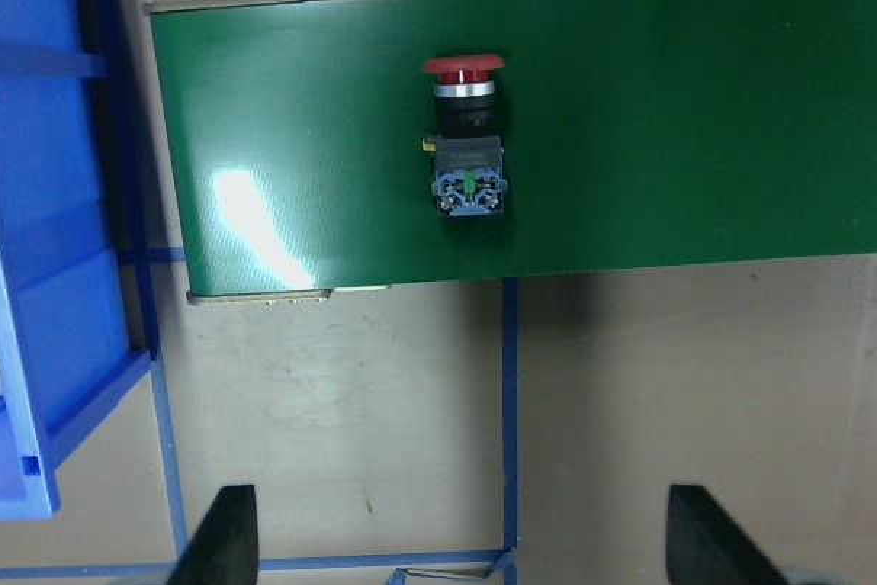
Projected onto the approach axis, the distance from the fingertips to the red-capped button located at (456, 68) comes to 0.191 metres.
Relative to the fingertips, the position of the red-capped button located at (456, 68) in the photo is higher.
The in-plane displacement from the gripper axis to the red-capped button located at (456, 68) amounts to 0.006 metres right and 0.130 metres up.
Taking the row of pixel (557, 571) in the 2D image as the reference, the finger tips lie above it.
